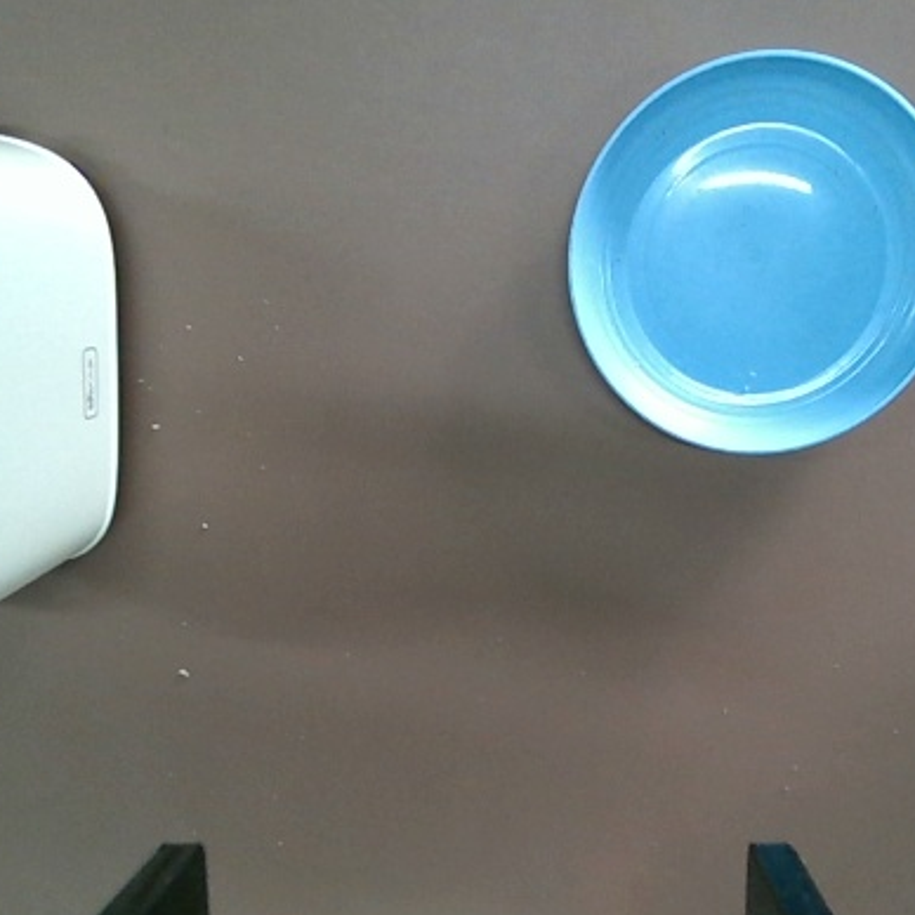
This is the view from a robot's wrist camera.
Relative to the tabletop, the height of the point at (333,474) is 0.0 inches.
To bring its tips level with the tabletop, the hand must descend 14.7 inches.
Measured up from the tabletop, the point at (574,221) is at 1.0 inches.
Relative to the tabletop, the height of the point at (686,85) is 0.7 inches.
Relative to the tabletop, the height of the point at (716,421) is 0.7 inches.
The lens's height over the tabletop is 20.1 inches.
